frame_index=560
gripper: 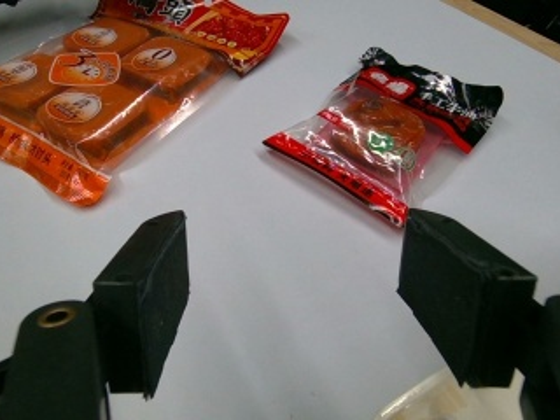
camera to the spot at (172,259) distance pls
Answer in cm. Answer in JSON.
{"answer_cm": 8.4}

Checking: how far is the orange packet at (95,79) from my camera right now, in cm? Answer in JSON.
{"answer_cm": 28.0}

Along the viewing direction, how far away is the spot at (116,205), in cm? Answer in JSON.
{"answer_cm": 23.2}

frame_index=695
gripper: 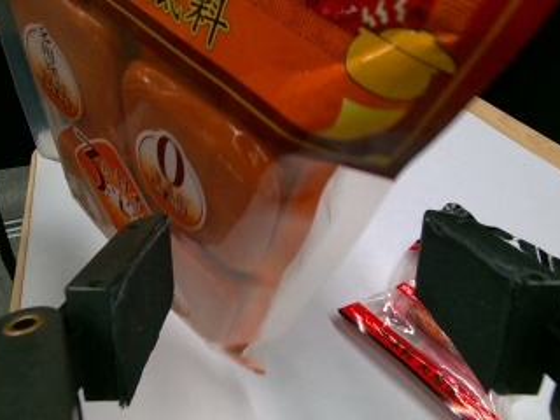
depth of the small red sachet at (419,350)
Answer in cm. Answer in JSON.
{"answer_cm": 23.6}

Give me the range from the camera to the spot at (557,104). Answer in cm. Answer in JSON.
{"answer_cm": 134.7}

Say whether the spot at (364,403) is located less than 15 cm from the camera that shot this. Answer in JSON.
{"answer": false}

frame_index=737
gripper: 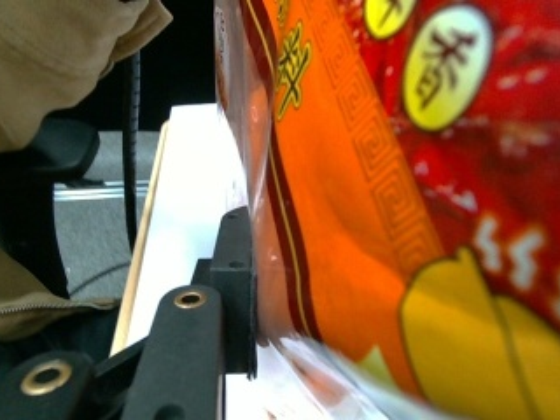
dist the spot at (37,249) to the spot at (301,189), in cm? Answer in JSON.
{"answer_cm": 48.7}

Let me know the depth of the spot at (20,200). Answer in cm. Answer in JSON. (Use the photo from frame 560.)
{"answer_cm": 23.2}

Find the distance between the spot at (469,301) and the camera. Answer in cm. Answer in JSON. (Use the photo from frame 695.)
{"answer_cm": 8.4}

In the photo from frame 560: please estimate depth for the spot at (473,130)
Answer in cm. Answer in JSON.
{"answer_cm": 27.7}

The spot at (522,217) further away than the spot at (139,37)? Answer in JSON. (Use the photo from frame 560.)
{"answer": false}

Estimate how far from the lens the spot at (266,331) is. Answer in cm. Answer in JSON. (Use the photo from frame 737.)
{"answer_cm": 9.0}

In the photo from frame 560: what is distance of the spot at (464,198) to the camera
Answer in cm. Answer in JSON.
{"answer_cm": 24.7}

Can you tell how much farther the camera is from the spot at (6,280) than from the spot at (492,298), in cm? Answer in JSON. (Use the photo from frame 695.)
{"answer_cm": 98.8}

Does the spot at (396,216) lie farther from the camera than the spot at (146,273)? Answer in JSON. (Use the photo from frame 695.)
{"answer": true}

